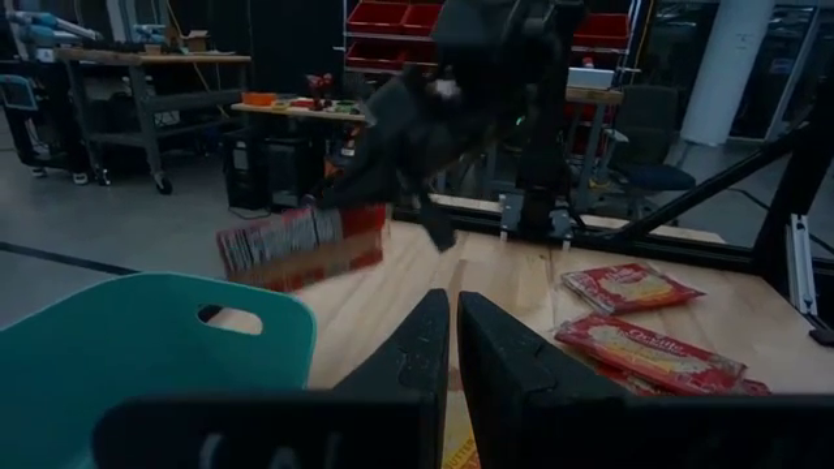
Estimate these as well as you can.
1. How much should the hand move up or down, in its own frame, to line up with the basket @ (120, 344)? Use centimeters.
down by 13.6 centimeters
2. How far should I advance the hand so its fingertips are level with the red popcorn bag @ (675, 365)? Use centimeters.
approximately 25.9 centimeters
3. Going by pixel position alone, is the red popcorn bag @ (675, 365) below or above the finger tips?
below
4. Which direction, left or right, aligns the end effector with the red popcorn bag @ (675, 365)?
right
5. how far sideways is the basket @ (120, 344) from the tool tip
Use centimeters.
left by 24.6 centimeters
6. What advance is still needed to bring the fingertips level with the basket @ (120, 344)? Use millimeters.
approximately 183 millimeters
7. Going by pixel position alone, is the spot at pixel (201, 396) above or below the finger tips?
below
